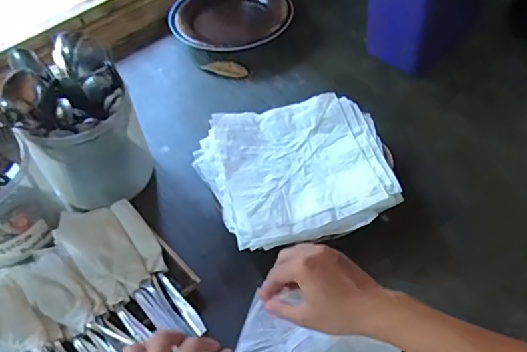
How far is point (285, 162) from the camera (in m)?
0.64
